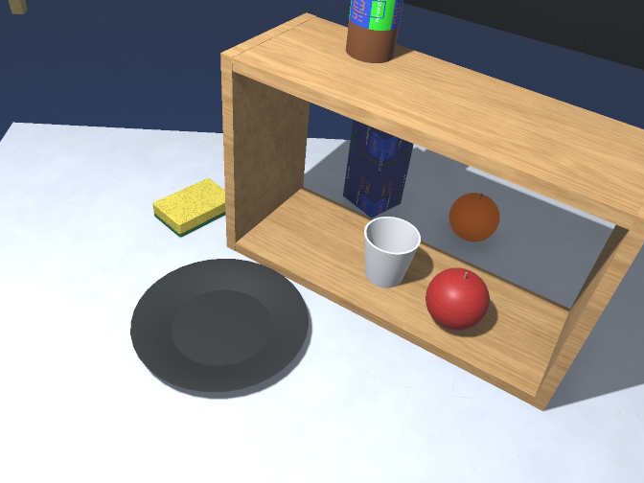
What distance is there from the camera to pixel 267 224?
0.896m

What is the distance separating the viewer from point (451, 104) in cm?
63.6

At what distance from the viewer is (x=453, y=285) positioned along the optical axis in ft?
2.384

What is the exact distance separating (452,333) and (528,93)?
1.036 feet

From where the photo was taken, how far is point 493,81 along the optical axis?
2.261 feet

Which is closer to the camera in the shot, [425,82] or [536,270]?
[425,82]

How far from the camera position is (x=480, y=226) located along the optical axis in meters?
0.885

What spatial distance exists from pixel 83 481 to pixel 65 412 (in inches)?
3.45

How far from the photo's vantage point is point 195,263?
2.686 feet

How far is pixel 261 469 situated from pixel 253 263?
11.63 inches

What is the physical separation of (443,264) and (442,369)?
18.2cm

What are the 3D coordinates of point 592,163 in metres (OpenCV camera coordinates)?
(0.270, -0.078, 0.571)

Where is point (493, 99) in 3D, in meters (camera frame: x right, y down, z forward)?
(0.194, -0.161, 0.655)

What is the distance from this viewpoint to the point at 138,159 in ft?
3.349

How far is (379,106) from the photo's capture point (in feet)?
2.026

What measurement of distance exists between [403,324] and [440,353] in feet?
0.196

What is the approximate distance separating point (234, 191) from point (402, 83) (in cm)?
27.2

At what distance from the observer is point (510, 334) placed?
76.9 cm

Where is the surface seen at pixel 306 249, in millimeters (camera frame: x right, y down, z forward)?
(-23, 12, 862)
